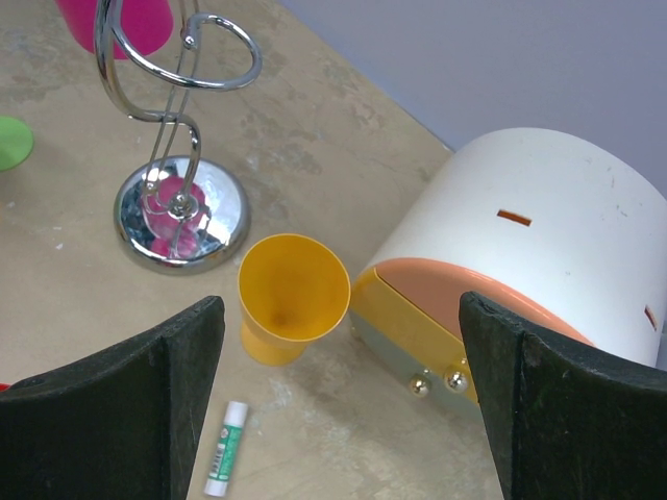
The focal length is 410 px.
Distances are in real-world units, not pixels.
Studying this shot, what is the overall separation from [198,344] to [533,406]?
9.3 centimetres

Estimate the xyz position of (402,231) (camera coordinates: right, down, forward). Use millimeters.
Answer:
(50, -19, 330)

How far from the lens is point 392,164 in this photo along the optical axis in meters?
0.581

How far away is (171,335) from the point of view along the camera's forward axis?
105mm

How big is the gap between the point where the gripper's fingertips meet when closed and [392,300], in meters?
0.179

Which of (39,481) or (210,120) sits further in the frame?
(210,120)

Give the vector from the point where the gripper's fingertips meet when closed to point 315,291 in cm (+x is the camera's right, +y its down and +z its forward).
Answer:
(-2.1, 1.6, 21.3)

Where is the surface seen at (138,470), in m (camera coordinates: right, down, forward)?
(-0.044, 0.047, 0.088)

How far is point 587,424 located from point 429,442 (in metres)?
0.419

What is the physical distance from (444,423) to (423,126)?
42.0cm

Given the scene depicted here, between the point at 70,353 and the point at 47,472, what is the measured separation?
0.404 metres

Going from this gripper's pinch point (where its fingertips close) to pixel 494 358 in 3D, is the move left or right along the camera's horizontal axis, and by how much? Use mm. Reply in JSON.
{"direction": "right", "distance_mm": 44}

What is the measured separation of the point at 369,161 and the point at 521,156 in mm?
278

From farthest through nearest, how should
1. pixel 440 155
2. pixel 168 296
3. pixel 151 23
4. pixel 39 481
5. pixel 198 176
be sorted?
pixel 440 155 > pixel 198 176 > pixel 168 296 > pixel 151 23 > pixel 39 481

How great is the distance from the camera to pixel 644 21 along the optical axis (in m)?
0.397

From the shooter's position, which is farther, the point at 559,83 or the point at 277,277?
the point at 559,83

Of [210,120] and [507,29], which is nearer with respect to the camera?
[507,29]

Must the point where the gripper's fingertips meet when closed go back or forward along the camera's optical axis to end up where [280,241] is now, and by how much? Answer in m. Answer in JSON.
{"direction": "forward", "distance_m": 0.170}

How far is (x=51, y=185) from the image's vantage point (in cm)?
45.4

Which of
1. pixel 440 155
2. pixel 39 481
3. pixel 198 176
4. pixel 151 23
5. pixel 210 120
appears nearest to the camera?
pixel 39 481

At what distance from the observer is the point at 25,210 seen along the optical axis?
0.436 m

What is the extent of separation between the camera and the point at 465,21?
50.1cm

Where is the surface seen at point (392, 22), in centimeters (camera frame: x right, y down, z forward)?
(7.2, -32.2, 56.1)

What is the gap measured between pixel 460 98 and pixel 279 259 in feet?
1.286

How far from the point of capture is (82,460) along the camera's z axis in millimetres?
70

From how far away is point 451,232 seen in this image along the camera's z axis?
0.283m

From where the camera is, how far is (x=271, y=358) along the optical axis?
1.412 ft
